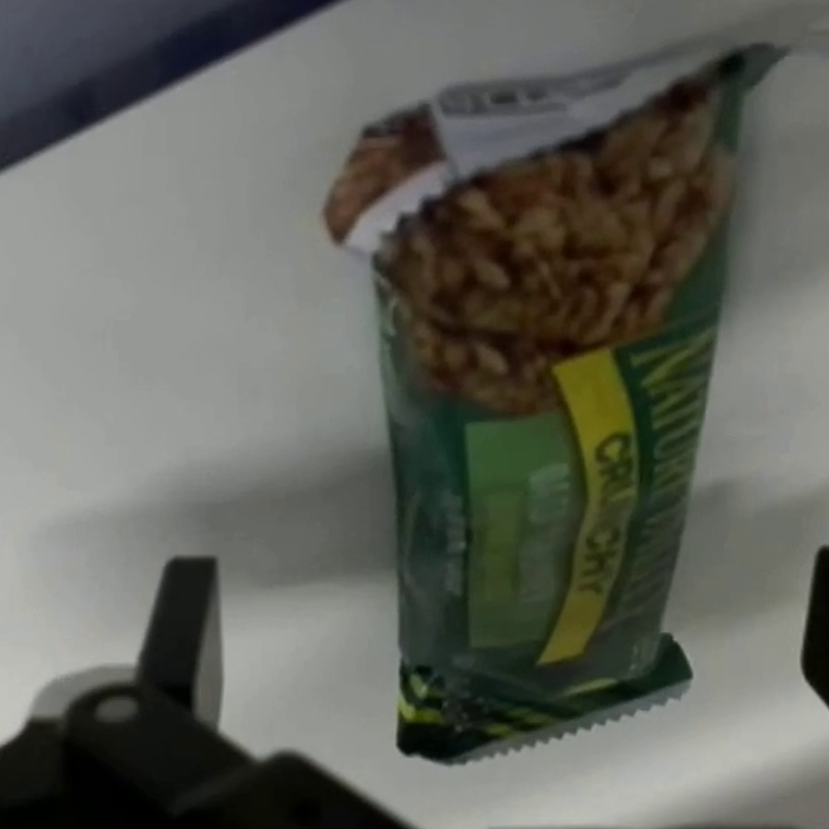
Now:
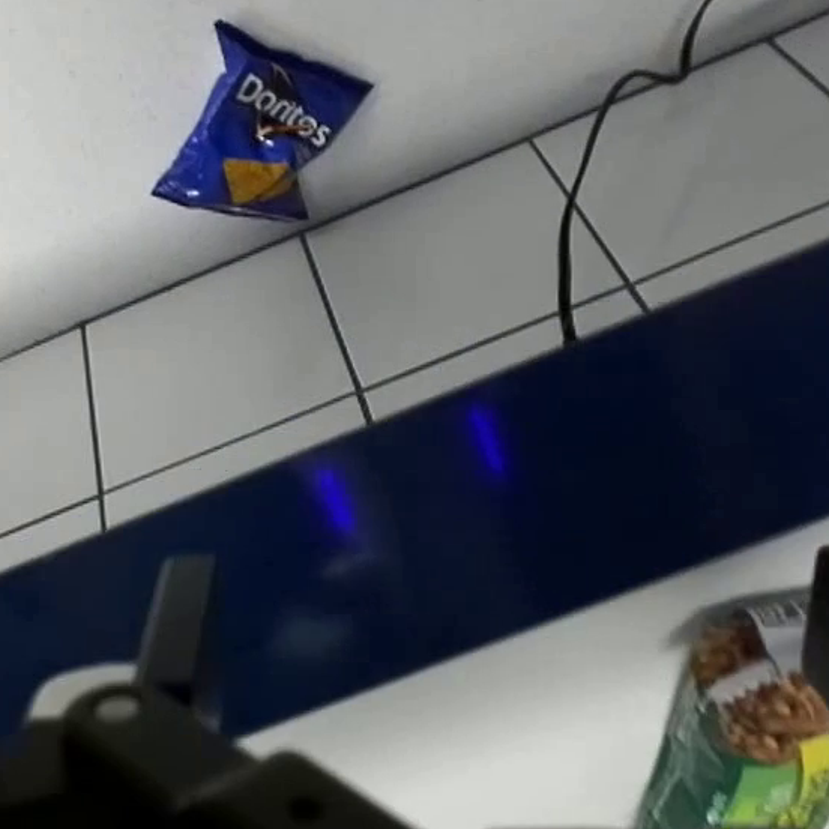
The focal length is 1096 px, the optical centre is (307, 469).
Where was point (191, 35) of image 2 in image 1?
out of view
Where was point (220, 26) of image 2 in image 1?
out of view
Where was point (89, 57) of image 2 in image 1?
out of view
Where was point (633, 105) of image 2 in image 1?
out of view
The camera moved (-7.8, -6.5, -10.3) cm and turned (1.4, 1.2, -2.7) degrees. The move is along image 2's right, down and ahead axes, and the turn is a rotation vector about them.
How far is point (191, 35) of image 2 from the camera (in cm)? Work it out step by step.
Same point in image 1: out of view, so can't triangulate
Estimated depth ≈ 78.3 cm
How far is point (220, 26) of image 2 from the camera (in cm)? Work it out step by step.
Same point in image 1: out of view, so can't triangulate
Estimated depth ≈ 78.2 cm
